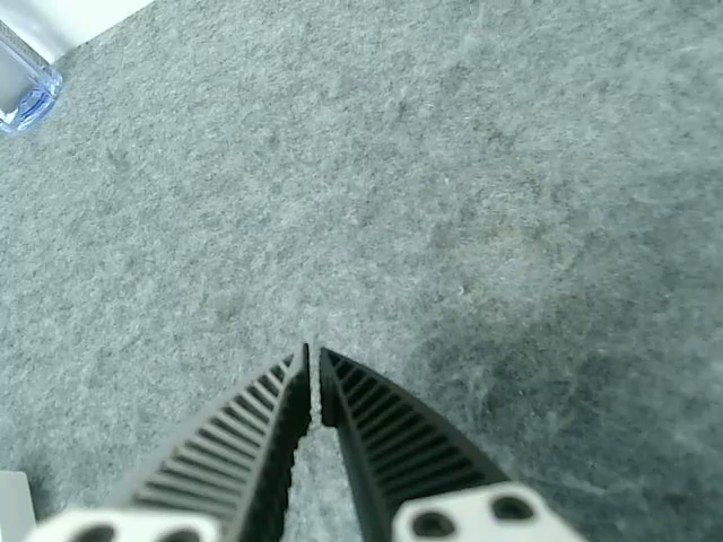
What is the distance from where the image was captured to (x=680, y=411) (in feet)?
0.475

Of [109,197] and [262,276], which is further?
[109,197]

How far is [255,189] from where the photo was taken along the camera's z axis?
251 millimetres

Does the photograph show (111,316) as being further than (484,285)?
Yes

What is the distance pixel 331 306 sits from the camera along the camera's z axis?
0.205 metres

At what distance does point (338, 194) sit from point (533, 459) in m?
0.134

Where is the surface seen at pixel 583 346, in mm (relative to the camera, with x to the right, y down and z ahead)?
(71, 23, 162)

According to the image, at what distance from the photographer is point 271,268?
22.5 cm

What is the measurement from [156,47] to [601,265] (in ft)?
1.050

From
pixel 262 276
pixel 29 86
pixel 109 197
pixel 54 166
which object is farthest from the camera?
pixel 29 86

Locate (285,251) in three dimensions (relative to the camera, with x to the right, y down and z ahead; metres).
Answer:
(-0.033, -0.009, 0.227)

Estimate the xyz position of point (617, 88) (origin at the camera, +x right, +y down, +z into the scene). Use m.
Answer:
(0.100, -0.071, 0.199)

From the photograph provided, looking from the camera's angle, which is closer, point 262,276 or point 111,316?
point 262,276

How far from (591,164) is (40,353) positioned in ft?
0.885

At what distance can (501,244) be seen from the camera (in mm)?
188

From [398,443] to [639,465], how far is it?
9.1cm

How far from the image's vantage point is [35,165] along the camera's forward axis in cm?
34.3

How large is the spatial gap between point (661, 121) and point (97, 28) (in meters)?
0.391

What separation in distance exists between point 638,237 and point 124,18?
39.0 cm

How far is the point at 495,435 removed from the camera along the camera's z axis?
0.528 ft

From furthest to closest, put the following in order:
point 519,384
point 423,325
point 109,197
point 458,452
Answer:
1. point 109,197
2. point 423,325
3. point 519,384
4. point 458,452

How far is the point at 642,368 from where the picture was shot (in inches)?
6.03

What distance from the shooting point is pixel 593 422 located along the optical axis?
0.498 feet
